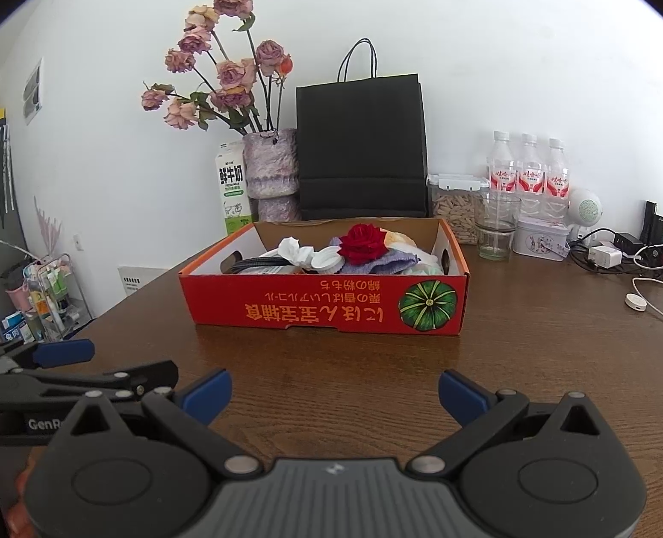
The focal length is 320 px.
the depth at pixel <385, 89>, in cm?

It's about 51.6 centimetres away.

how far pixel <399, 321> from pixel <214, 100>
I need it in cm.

Straight line: 65.0 centimetres.

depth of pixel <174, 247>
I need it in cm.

About 100.9 centimetres.

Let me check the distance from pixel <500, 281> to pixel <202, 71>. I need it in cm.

Approximately 90.0 centimetres.

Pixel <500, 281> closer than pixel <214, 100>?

yes

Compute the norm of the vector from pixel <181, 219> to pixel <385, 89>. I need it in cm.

I get 74.9 centimetres.

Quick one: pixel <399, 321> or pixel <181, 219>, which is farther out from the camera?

My answer is pixel <181, 219>.

